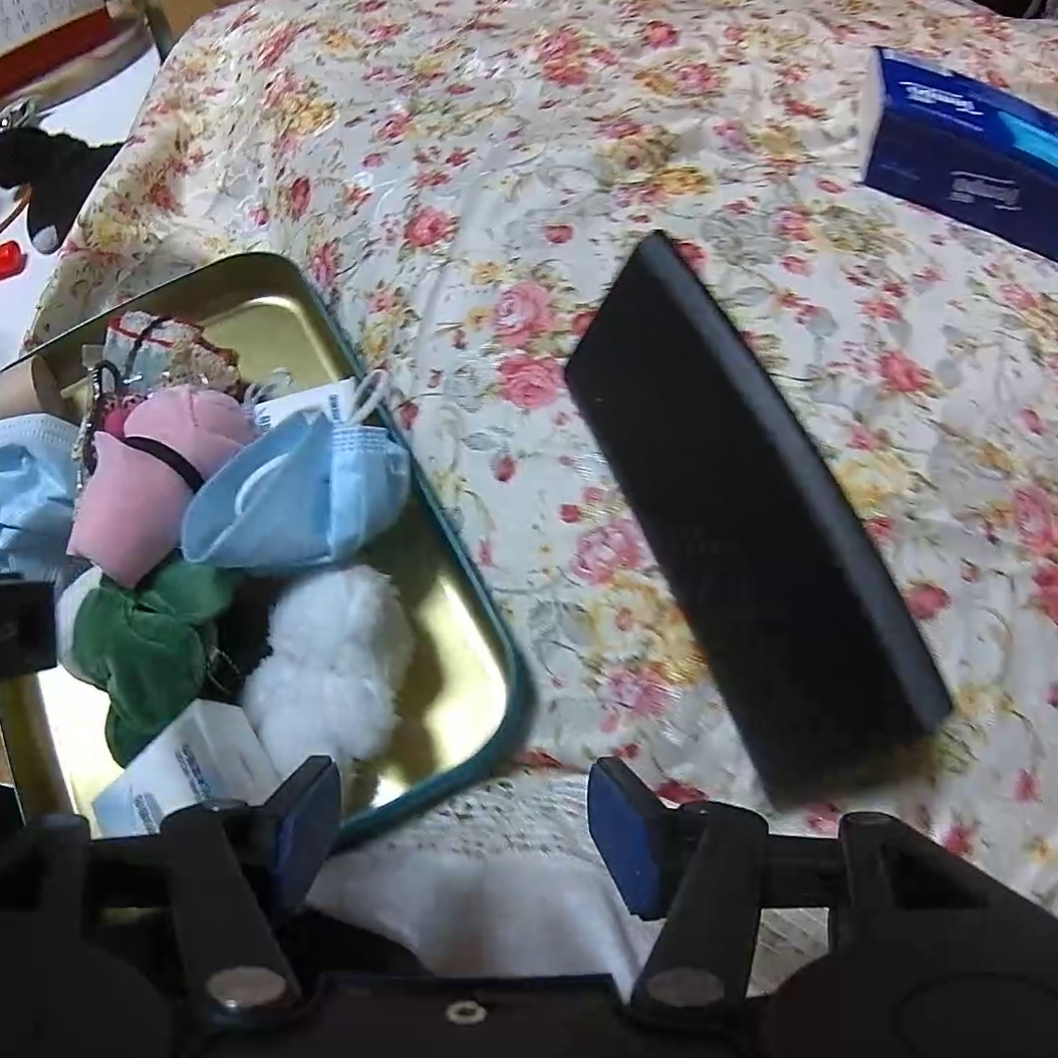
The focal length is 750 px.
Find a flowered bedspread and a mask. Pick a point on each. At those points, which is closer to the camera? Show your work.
Flowered bedspread: pixel (459, 135), depth: about 32.3 cm
Mask: pixel (297, 502), depth: about 24.6 cm
Comparison: 24.6 < 32.3
Closer: mask
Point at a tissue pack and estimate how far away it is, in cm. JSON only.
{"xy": [950, 144], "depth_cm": 25.5}
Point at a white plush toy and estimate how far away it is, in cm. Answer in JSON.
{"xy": [325, 688], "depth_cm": 24.5}
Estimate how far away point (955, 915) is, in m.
0.059
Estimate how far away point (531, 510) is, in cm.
25.6
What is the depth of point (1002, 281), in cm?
26.3
